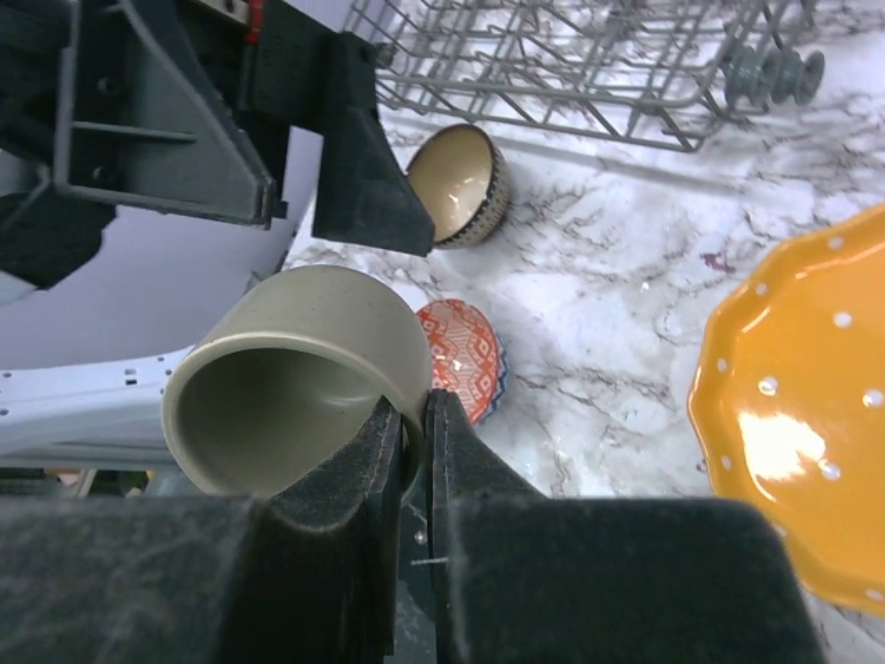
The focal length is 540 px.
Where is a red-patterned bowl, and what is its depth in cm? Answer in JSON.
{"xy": [468, 353], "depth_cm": 45.0}
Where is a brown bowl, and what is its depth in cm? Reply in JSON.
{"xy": [457, 173], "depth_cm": 51.5}
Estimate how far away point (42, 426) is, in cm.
41.9
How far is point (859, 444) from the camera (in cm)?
25.6
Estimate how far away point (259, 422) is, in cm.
16.0
